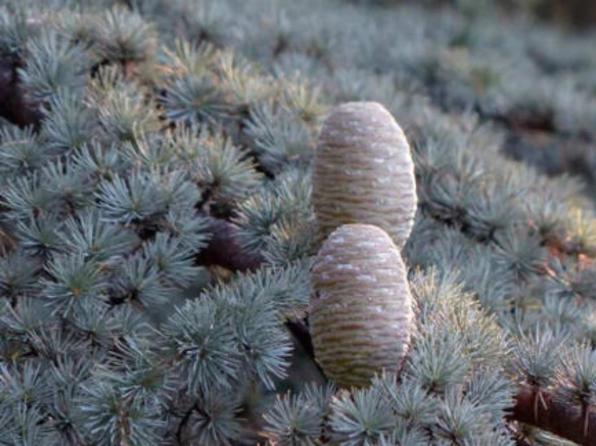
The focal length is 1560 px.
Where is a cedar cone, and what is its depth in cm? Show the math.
Location: (359, 306)
Edges: (359, 225), (359, 384)
Size in the image = 384 − 225 = 159 px
True size ≈ 7.8 cm
Depth = focal length × true size ÷ size in the image = 1560 × 7.8 ÷ 159 = 76.5 cm
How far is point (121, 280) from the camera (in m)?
0.85
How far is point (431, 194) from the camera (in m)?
1.02
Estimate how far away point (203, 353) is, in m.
0.78
